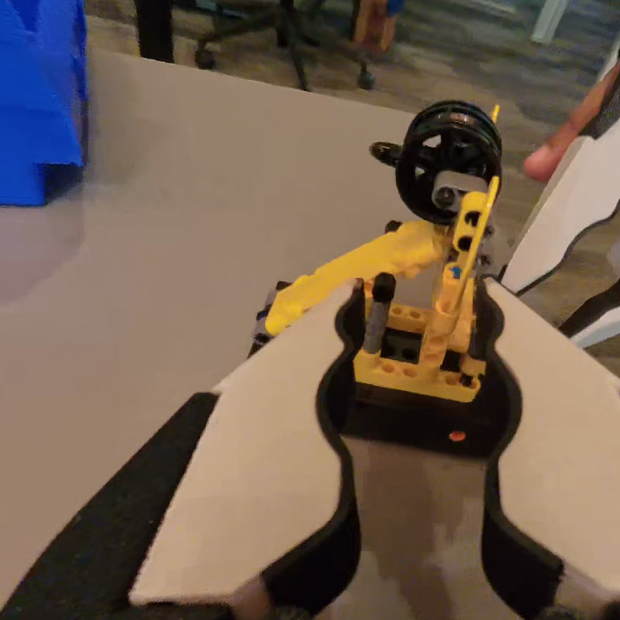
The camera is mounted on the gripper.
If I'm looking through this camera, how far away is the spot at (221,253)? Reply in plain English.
The distance between the lens and the spot at (221,253) is 0.281 metres.
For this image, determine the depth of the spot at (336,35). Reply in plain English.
From the viewpoint of this photo, the spot at (336,35) is 2.623 metres away.
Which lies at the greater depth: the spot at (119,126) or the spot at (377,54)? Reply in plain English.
Comparing the spot at (377,54) and the spot at (119,126), the more distant object is the spot at (377,54).
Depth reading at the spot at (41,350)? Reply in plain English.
Along the camera's viewing axis, the spot at (41,350) is 0.226 metres out.
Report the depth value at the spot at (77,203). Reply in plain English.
The distance from the camera to the spot at (77,203) is 0.291 metres.
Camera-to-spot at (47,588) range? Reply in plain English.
Relative to the camera, the spot at (47,588) sits at a depth of 0.070 metres.
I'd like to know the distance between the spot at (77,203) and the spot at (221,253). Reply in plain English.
The segment joining the spot at (77,203) and the spot at (221,253) has a length of 0.072 metres.
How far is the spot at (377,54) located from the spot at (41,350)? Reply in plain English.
In the real scene, the spot at (377,54) and the spot at (41,350) are separated by 2.697 metres, point to point.
